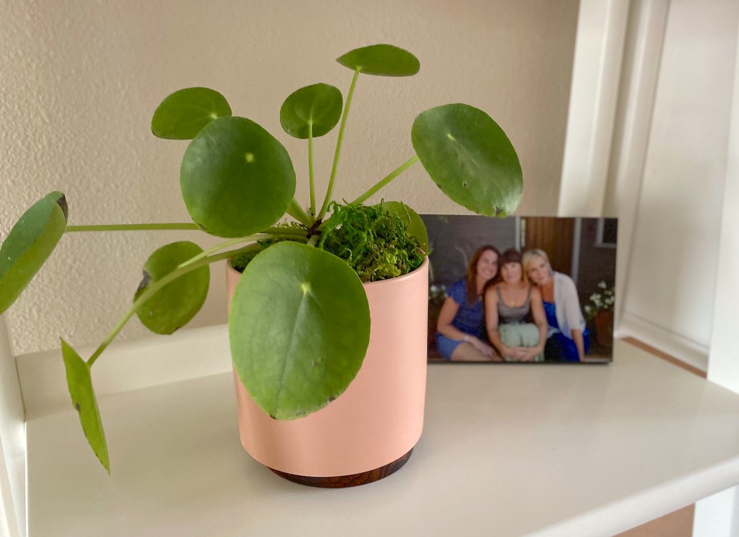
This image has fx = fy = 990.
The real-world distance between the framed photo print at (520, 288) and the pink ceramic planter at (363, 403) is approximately 25.0 centimeters.
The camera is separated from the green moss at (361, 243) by 61.0 centimeters.
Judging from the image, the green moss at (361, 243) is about 11.6 centimeters long.
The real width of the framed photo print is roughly 15.4 centimeters.
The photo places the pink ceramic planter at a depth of 61.5 centimeters.
